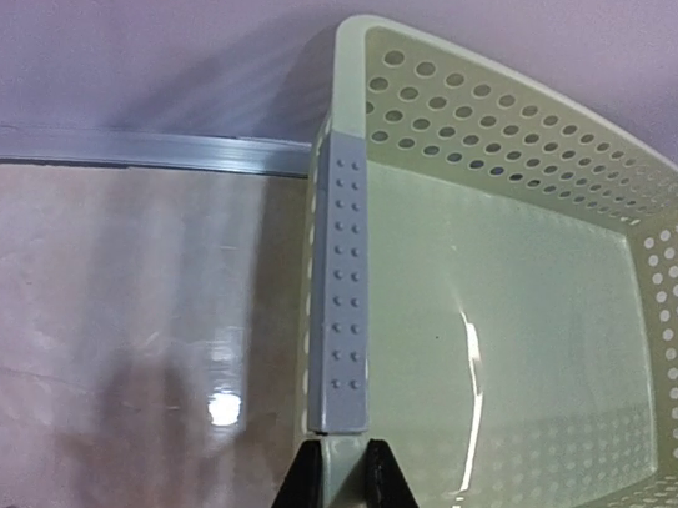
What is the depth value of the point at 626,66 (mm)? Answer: 180mm
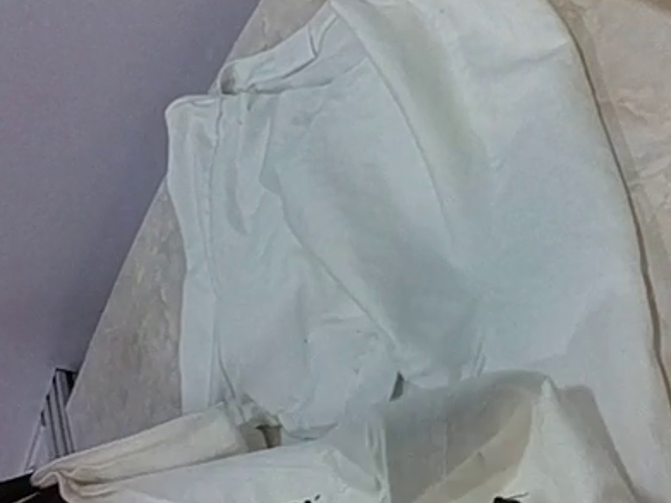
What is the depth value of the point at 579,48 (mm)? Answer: 207mm
